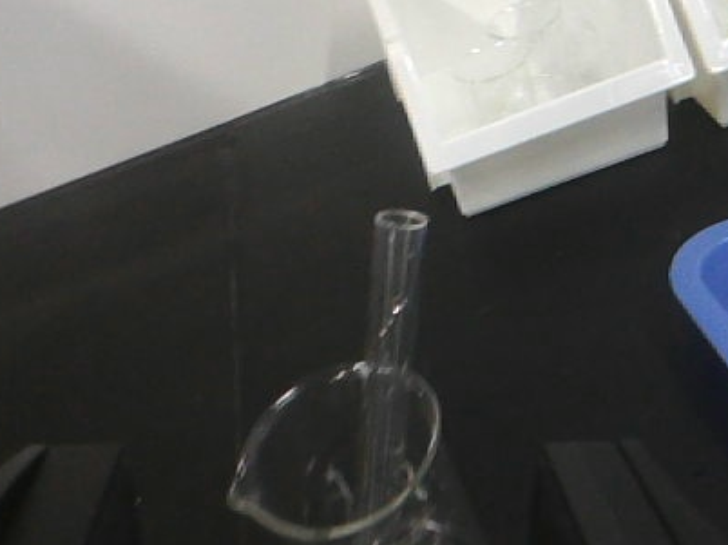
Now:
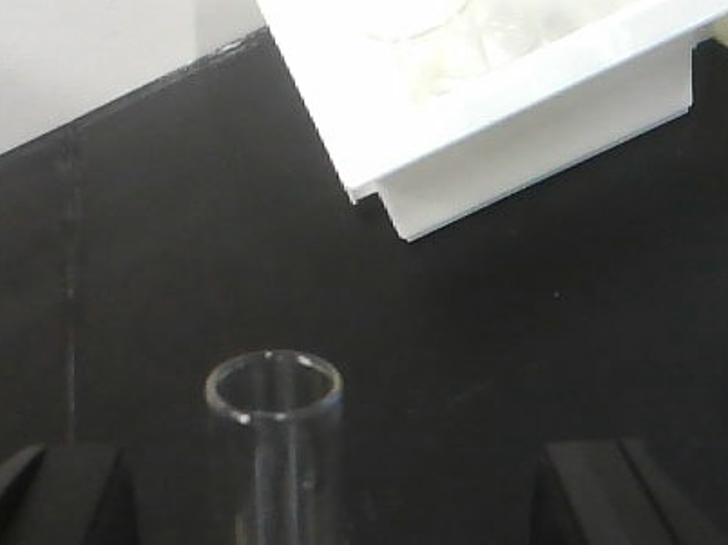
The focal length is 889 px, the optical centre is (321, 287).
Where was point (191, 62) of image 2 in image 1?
[321, 84]
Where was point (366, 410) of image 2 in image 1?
[429, 315]
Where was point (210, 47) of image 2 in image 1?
[337, 74]
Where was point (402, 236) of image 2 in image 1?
[463, 213]
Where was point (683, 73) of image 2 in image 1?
[661, 118]
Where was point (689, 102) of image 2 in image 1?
[665, 138]
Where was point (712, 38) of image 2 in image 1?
[691, 98]
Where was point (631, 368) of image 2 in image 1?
[596, 297]
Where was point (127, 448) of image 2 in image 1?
[271, 331]
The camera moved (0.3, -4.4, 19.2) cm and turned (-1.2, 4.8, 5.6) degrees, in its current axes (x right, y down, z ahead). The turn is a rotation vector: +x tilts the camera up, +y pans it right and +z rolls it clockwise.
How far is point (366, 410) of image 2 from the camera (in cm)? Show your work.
Same point in image 1: (429, 315)
Lens distortion: small
Corrected for the turn = (429, 315) rotated by (1.2, -4.8, -5.6) degrees = (355, 289)
Disparity in y = 289 - 410 = -121 px
Pixels from centre = 289 - 287 = 2 px
Depth = (focal length * move down - pixels from centre * move ahead) / disparity = (889 * (-4.4) - 2 * 19.2) / (-121) = (-3911.6 - 38.4) / (-121) = -3950 / (-121) = 32.6 cm
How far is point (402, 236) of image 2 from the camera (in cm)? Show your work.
Same point in image 1: (463, 213)
Lens distortion: small
Corrected for the turn = (463, 213) rotated by (1.2, -4.8, -5.6) degrees = (379, 185)
Disparity in y = 185 - 236 = -51 px
Pixels from centre = 185 - 287 = -102 px
Depth = (focal length * move down - pixels from centre * move ahead) / disparity = (889 * (-4.4) - (-102) * 19.2) / (-51) = (-3911.6 - (-1958.4)) / (-51) = -1953.2 / (-51) = 38.3 cm
